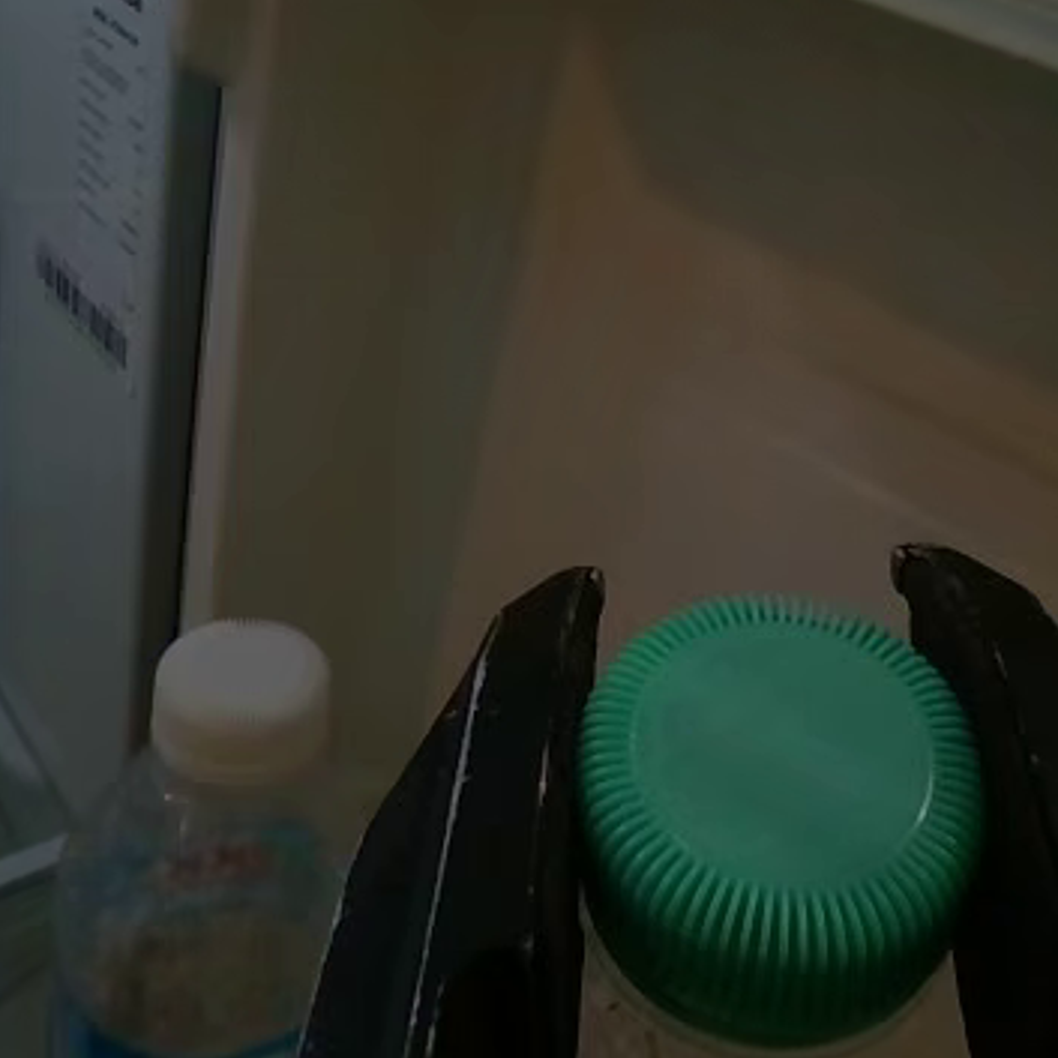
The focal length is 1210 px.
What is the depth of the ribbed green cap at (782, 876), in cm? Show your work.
Actual size ~ 2.9 cm
Edge pixels: (782, 597), (782, 1044)
Apparent size = 1044 - 597 = 447 px
Depth = focal length * actual size / apparent size = 1210 * 2.9 / 447 = 7.9 cm
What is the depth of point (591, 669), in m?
0.091
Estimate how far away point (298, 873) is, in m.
0.227
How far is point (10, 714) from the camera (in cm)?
45.9
